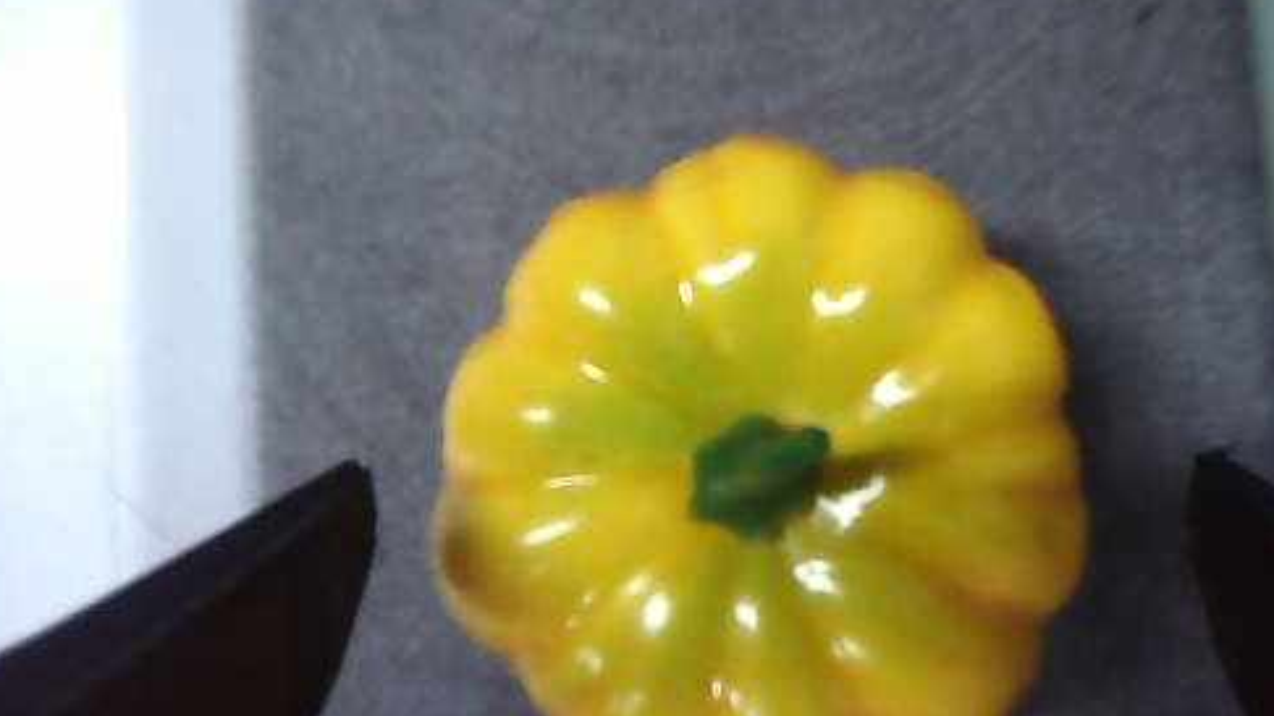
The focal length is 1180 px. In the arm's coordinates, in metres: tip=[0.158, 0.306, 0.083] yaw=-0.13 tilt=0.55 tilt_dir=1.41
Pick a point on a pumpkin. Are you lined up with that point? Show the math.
Pumpkin: pixel (643, 636)
Going straight down, the gripper lands at: (790, 497)
Gap right in the image ~ -0.014 m
Gap up in the image ~ -0.013 m
Image right, in the arm's axes = (cos(yaw), sin(yaw)) = (cos(-0.13), sin(-0.13)) = (0.992, -0.130)
Image up, in the arm's axes = (-sin(yaw), cos(yaw)) = (0.130, 0.992)
Move = gap right * image right + gap up * image up = -0.014 * (0.992, -0.130) + (-0.013) * (0.130, 0.992) = (-0.016, -0.011) m
Goal = tip + move = (0.158, 0.306) + (-0.016, -0.011) = (0.142, 0.295) m
Distance to move = sqrt((-0.016)**2 + (-0.011)**2) = 0.019 m
Lined up (within 0.02 m)? 0.019 < 0.02, so yes
